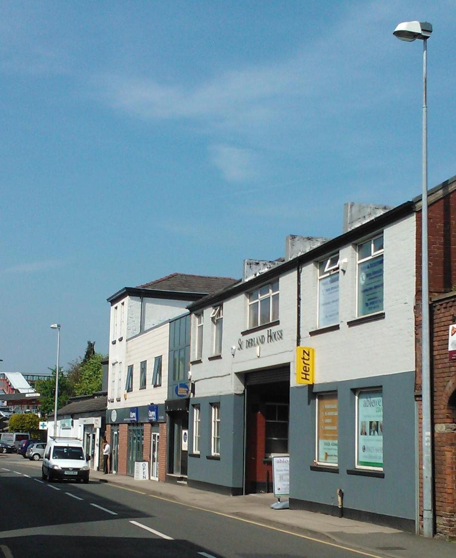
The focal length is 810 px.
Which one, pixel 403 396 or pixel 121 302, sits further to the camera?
pixel 121 302

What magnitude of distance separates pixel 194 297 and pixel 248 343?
20.3 m

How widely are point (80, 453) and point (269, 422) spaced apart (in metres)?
11.0

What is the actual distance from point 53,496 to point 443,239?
14621 millimetres

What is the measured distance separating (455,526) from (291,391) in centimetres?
833

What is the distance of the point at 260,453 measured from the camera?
27.9 meters

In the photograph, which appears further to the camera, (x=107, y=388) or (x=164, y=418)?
(x=107, y=388)

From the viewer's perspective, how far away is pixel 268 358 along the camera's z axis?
82.9ft

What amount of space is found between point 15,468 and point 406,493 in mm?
36774

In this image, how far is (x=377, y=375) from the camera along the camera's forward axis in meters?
18.8

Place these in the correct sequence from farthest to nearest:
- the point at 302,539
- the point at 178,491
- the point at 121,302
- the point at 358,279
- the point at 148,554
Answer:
the point at 121,302 > the point at 178,491 > the point at 358,279 > the point at 302,539 > the point at 148,554

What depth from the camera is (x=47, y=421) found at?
243ft

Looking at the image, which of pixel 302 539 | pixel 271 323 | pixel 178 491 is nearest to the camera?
pixel 302 539

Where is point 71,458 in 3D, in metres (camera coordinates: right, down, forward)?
(-6.73, 7.70, 34.97)

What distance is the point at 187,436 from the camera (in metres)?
32.7

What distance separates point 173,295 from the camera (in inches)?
1857

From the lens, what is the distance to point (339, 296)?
68.7ft

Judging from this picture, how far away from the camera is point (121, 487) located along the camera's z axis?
33.1 metres

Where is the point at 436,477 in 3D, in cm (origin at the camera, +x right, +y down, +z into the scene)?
(417, 397, 1625)

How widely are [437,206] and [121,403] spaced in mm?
30882

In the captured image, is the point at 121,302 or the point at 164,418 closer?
the point at 164,418

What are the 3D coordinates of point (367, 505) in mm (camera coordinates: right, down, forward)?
(3204, 5225, 18719)

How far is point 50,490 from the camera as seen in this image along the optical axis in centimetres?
2819
